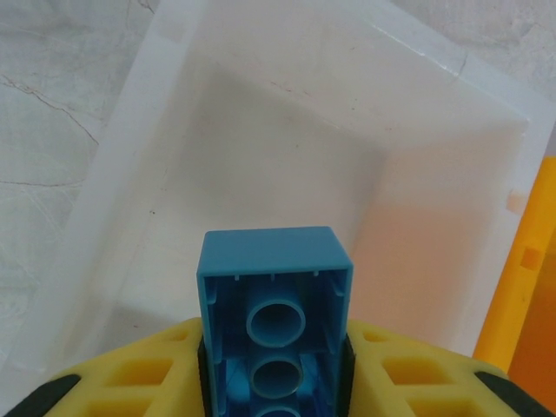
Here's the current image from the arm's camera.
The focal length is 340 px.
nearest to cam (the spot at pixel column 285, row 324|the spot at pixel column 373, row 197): The spot at pixel column 285, row 324.
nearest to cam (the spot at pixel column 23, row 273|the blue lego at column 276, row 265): The blue lego at column 276, row 265.
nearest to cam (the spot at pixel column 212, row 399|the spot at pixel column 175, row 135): The spot at pixel column 212, row 399.
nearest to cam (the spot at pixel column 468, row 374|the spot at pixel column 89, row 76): The spot at pixel column 468, row 374.
